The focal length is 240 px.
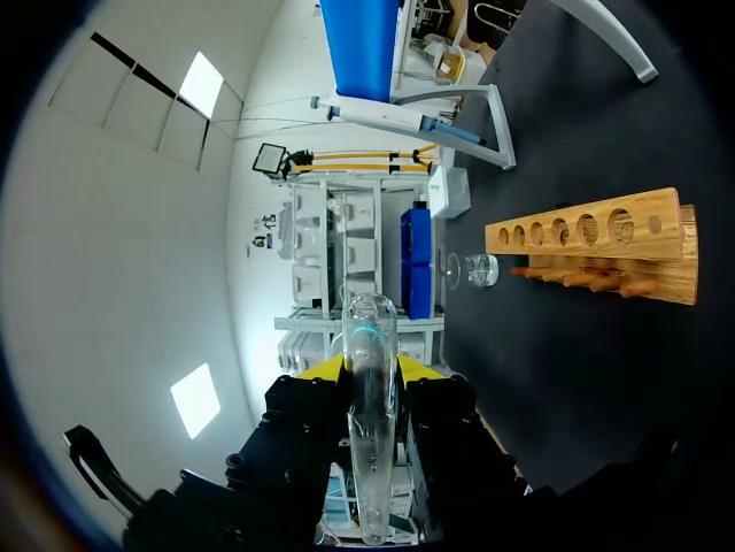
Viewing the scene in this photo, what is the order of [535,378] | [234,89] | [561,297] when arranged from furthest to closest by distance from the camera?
[234,89] > [535,378] > [561,297]

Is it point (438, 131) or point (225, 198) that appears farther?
point (225, 198)

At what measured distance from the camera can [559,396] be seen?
0.198 meters

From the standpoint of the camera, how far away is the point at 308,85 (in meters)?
2.252

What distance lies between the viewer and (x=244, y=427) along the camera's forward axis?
2337mm

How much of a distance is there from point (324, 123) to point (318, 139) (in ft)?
0.691

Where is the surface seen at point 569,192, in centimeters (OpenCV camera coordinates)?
(22.5, -8.7, 20.0)

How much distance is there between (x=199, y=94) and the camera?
4.646 feet

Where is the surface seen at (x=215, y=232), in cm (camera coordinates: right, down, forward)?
(-167.5, -38.1, 217.8)

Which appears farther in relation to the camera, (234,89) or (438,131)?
(234,89)

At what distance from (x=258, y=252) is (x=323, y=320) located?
1136 millimetres

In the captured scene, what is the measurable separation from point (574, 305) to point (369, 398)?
24.2 centimetres

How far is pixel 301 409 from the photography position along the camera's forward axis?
0.105 meters

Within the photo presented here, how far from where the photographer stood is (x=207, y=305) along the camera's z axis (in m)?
2.038

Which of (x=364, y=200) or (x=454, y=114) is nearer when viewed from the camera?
(x=364, y=200)

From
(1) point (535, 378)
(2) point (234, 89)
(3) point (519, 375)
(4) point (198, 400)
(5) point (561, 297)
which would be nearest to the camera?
(5) point (561, 297)

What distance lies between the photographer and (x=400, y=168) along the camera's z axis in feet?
5.398

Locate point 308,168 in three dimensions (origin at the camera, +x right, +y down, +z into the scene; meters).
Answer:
(-0.469, -0.733, 1.630)

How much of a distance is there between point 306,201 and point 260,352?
5.954 feet

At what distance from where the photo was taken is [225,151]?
2.157m

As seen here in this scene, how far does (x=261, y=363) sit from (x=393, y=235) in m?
2.108

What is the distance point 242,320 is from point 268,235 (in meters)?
1.024

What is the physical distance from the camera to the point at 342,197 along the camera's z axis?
173.2 cm
